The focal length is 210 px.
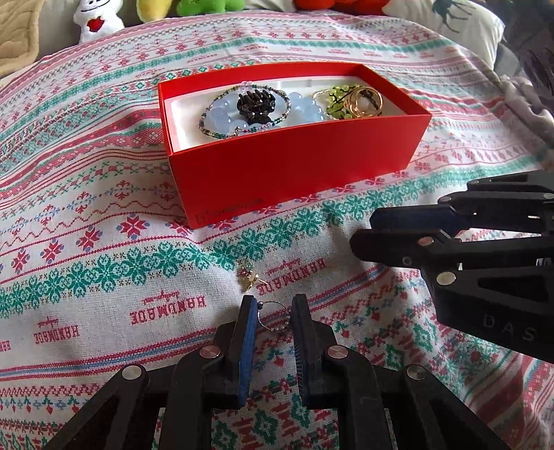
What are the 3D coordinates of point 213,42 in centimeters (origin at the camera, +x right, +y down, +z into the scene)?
(-9.4, -28.1, 29.2)

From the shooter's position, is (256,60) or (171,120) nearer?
(171,120)

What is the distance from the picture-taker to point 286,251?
0.480ft

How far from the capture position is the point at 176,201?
0.154 metres

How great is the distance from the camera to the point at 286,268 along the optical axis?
0.143m

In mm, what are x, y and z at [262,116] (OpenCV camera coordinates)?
(-9, -73, 149)

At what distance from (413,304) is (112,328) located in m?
0.161

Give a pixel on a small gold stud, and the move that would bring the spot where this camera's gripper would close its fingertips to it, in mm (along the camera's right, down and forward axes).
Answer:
[251, 277], offset (-14, -10, 7)

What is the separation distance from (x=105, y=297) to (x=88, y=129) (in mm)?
181

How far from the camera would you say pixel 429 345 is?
0.106 metres

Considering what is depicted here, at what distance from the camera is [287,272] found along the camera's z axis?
0.142 m

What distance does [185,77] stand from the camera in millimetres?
152

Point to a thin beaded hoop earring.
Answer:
(274, 317)

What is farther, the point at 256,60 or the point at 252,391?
the point at 256,60

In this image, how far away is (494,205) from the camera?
9.4 centimetres

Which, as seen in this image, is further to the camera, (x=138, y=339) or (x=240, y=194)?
(x=240, y=194)

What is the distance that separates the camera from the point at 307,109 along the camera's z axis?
15.8cm

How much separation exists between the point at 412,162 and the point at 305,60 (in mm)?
211

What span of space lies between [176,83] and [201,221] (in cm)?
10.6
